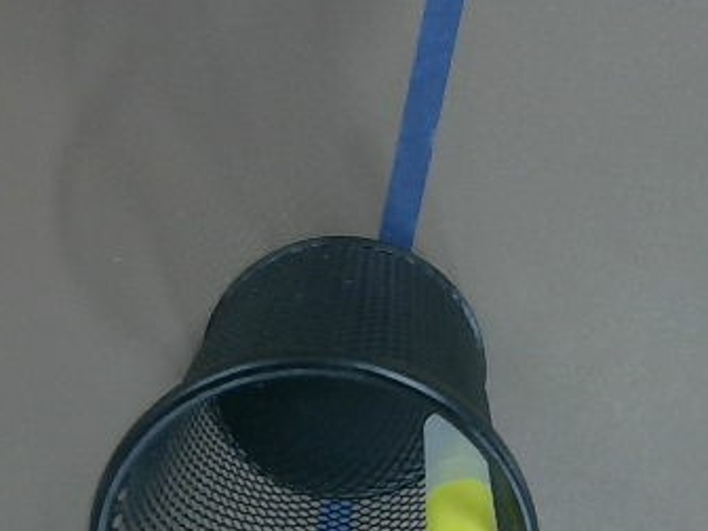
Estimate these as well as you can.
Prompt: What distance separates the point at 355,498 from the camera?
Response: The camera sees the point at 355,498 at a depth of 12 inches.

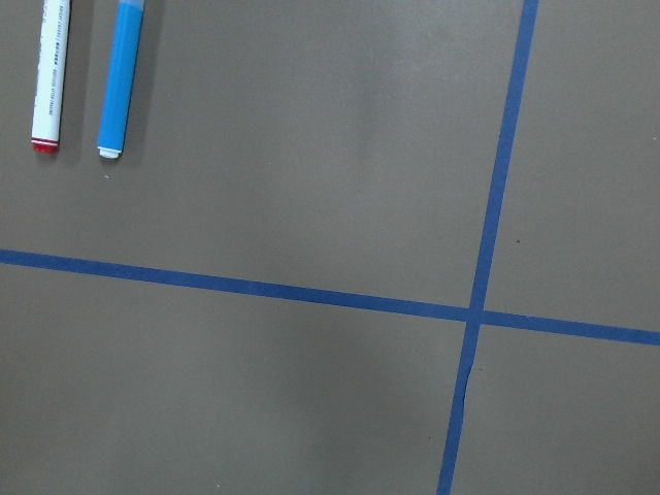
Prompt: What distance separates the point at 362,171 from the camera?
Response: The camera sees the point at 362,171 at a depth of 13 inches.

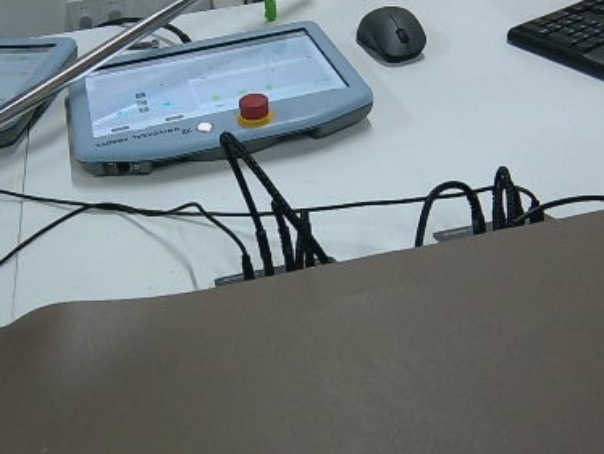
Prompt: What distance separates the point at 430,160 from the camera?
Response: The camera sees the point at 430,160 at a depth of 28 inches.

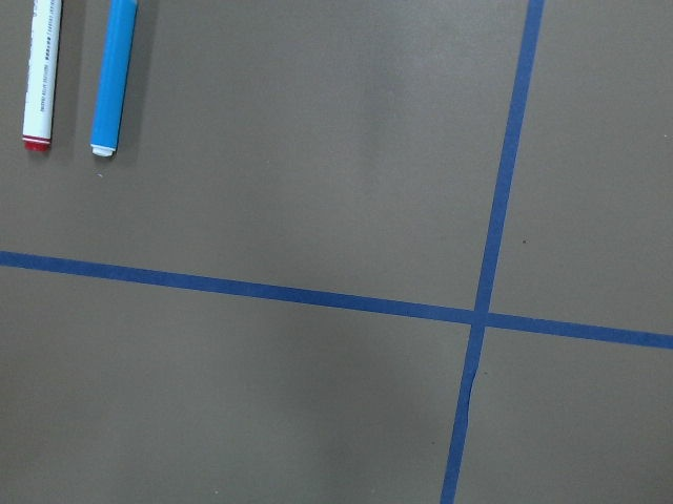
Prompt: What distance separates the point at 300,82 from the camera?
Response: The camera sees the point at 300,82 at a depth of 13 inches.

